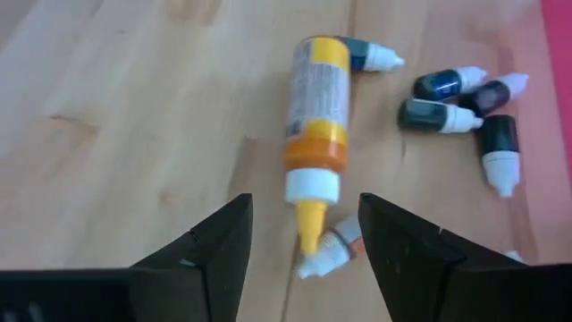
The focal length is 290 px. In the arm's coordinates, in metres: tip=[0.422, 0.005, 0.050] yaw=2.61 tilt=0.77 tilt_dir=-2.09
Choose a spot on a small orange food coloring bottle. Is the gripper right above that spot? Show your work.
Small orange food coloring bottle: at (332, 250)
Going straight down, the gripper lands at: (306, 228)
Offset right in the picture ≈ 0.013 m
Offset up in the picture ≈ -0.011 m
Picture right, in the arm's axes = (cos(yaw), sin(yaw)) = (cos(2.61), sin(2.61)) = (-0.862, 0.507)
Picture up, in the arm's axes = (-sin(yaw), cos(yaw)) = (-0.507, -0.862)
Move = offset right × picture right + offset up × picture up = 0.013 × (-0.862, 0.507) + (-0.011) × (-0.507, -0.862) = (-0.006, 0.016) m
Goal = tip + move = (0.422, 0.005) + (-0.006, 0.016) = (0.416, 0.021) m
Length of the move = √((-0.006)² + 0.016²) = 0.017 m
Lined up (within 0.02 m)? 0.017 < 0.02, so yes
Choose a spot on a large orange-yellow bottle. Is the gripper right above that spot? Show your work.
Large orange-yellow bottle: at (318, 116)
Going straight down, the gripper lands at: (306, 228)
Offset right in the picture ≈ 0.008 m
Offset up in the picture ≈ 0.054 m
Picture right, in the arm's axes = (cos(yaw), sin(yaw)) = (cos(2.61), sin(2.61)) = (-0.862, 0.507)
Picture up, in the arm's axes = (-sin(yaw), cos(yaw)) = (-0.507, -0.862)
Move = offset right × picture right + offset up × picture up = 0.008 × (-0.862, 0.507) + 0.054 × (-0.507, -0.862) = (-0.034, -0.042) m
Goal = tip + move = (0.422, 0.005) + (-0.034, -0.042) = (0.388, -0.037) m
Length of the move = √((-0.034)² + (-0.042)²) = 0.054 m
Lined up (within 0.02 m)? 0.054 ≥ 0.02, so no
